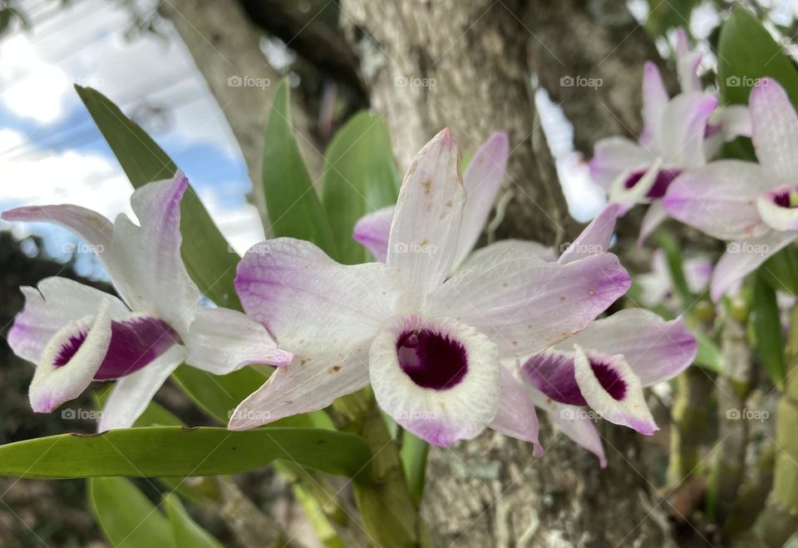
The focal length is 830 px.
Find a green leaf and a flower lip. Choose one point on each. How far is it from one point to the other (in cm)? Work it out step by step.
Green leaf: pixel (193, 214), depth: about 17.3 cm
Flower lip: pixel (124, 346), depth: about 15.3 cm
Gap across the image: about 2.7 cm
Depth gap = 17.3 - 15.3 = 2.0 cm
Distance = sqrt(gap across the image^2 + depth gap^2) = sqrt(2.7^2 + 2.0^2) = 3.4 cm
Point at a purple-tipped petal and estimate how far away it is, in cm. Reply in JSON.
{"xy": [529, 297], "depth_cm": 14.7}
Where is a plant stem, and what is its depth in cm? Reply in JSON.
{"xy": [731, 415], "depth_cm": 26.6}
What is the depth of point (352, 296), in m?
0.145
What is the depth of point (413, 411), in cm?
13.3
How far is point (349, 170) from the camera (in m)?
0.225
